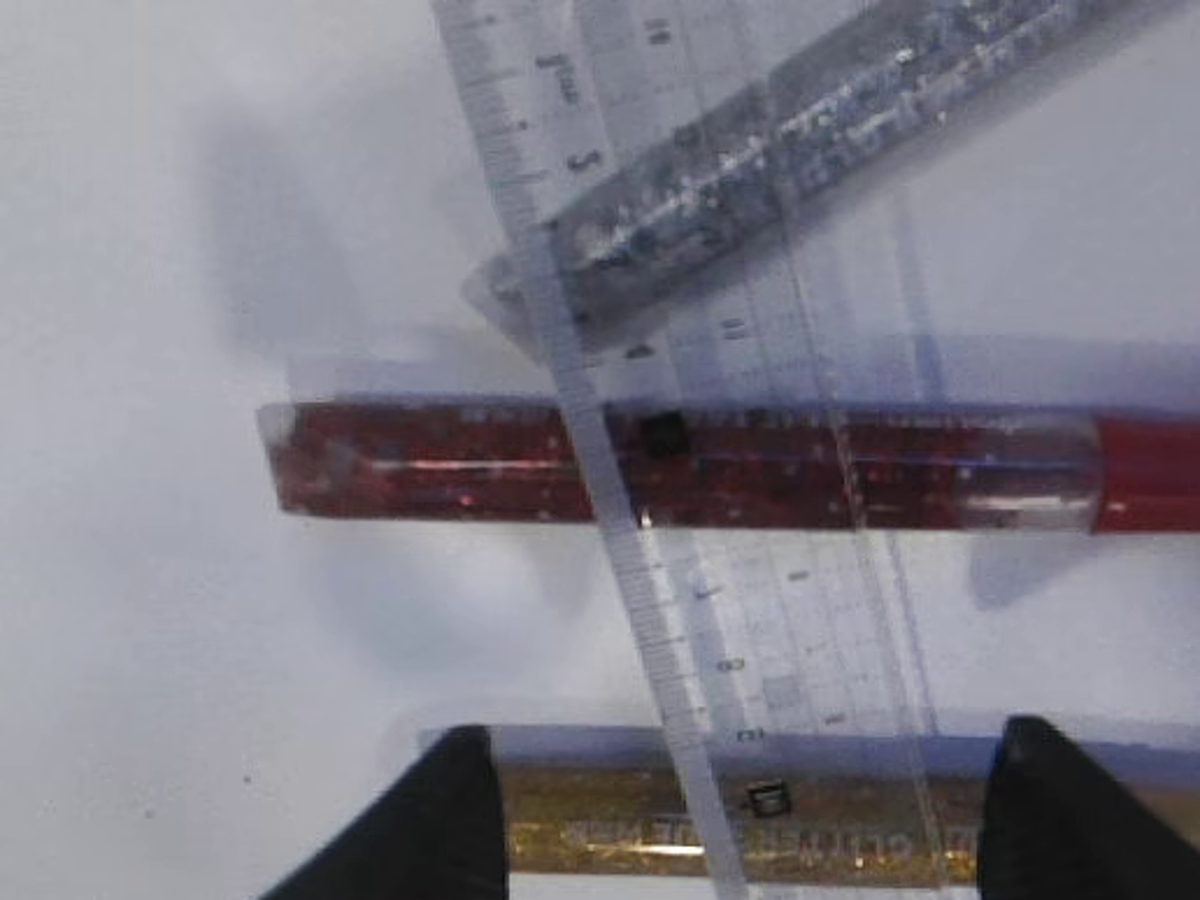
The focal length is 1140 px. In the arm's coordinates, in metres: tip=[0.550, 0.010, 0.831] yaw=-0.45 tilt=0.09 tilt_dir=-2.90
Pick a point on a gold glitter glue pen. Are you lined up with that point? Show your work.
Gold glitter glue pen: pixel (931, 833)
Going straight down, the gripper lands at: (747, 618)
Gap right in the picture ≈ 0.026 m
Gap up in the picture ≈ -0.030 m
Picture right, in the arm's axes = (cos(yaw), sin(yaw)) = (cos(-0.45), sin(-0.45)) = (0.900, -0.435)
Picture up, in the arm's axes = (-sin(yaw), cos(yaw)) = (0.435, 0.900)
Move = gap right · picture right + gap up · picture up = 0.026 · (0.900, -0.435) + (-0.030) · (0.435, 0.900) = (0.010, -0.038) m
Goal = tip + move = (0.550, 0.010) + (0.010, -0.038) = (0.560, -0.028) m
Length of the move = √(0.010² + (-0.038)²) = 0.039 m
Lined up (within 0.02 m)? 0.039 ≥ 0.02, so no
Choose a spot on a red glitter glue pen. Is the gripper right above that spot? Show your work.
Red glitter glue pen: pixel (815, 466)
Going straight down, the gripper lands at: (747, 618)
Gap right in the picture ≈ 0.008 m
Gap up in the picture ≈ 0.023 m
Picture right, in the arm's axes = (cos(yaw), sin(yaw)) = (cos(-0.45), sin(-0.45)) = (0.900, -0.435)
Picture up, in the arm's axes = (-sin(yaw), cos(yaw)) = (0.435, 0.900)
Move = gap right · picture right + gap up · picture up = 0.008 · (0.900, -0.435) + 0.023 · (0.435, 0.900) = (0.017, 0.017) m
Goal = tip + move = (0.550, 0.010) + (0.017, 0.017) = (0.567, 0.027) m
Length of the move = √(0.017² + 0.017²) = 0.024 m
Lined up (within 0.02 m)? 0.024 ≥ 0.02, so no
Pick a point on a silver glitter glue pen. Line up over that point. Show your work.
Silver glitter glue pen: pixel (815, 129)
Going straight down, the gripper lands at: (747, 618)
Gap right in the picture ≈ 0.007 m
Gap up in the picture ≈ 0.060 m
Picture right, in the arm's axes = (cos(yaw), sin(yaw)) = (cos(-0.45), sin(-0.45)) = (0.900, -0.435)
Picture up, in the arm's axes = (-sin(yaw), cos(yaw)) = (0.435, 0.900)
Move = gap right · picture right + gap up · picture up = 0.007 · (0.900, -0.435) + 0.060 · (0.435, 0.900) = (0.032, 0.051) m
Goal = tip + move = (0.550, 0.010) + (0.032, 0.051) = (0.582, 0.061) m
Length of the move = √(0.032² + 0.051²) = 0.060 m
Lined up before the move (within 0.02 m)? 0.060 ≥ 0.02, so no
